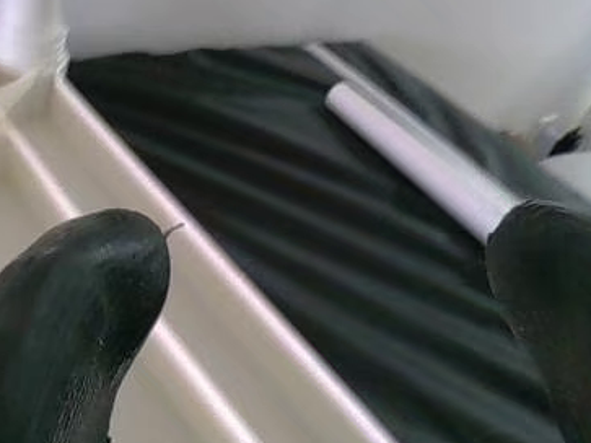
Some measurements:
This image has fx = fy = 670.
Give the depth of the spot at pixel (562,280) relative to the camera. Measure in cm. 8.4 centimeters
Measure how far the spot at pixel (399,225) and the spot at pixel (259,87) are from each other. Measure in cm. 19.6 centimeters
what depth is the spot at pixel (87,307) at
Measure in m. 0.072 meters
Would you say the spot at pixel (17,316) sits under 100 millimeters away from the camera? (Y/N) Y
